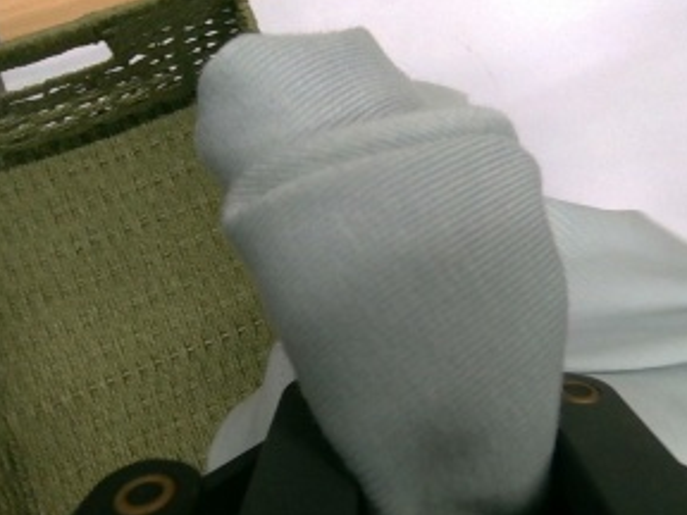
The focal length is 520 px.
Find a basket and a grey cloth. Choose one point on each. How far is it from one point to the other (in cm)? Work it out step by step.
Basket: at (67, 334), depth ≈ 37.2 cm
Grey cloth: at (387, 225), depth ≈ 6.0 cm
Difference in the image plane ≈ 22.4 cm
Depth difference = 37.2 - 6.0 = 31.2 cm
Distance = sqrt(difference in the image plane^2 + depth difference^2) = sqrt(22.4^2 + 31.2^2) = 38.4 cm
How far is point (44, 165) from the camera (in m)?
0.379
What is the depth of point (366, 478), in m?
0.066
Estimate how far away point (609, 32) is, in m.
0.441
